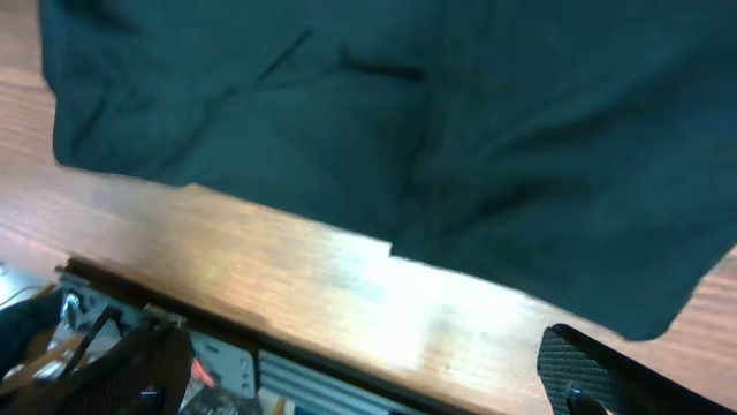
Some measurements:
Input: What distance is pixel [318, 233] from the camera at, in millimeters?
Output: 278 mm
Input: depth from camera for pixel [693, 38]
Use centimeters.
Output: 15.9 cm
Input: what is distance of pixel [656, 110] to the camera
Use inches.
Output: 6.9 in
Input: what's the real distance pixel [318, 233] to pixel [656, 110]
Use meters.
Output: 0.212 m
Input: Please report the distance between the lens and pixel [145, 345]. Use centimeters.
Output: 7.7 cm
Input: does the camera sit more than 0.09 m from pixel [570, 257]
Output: Yes
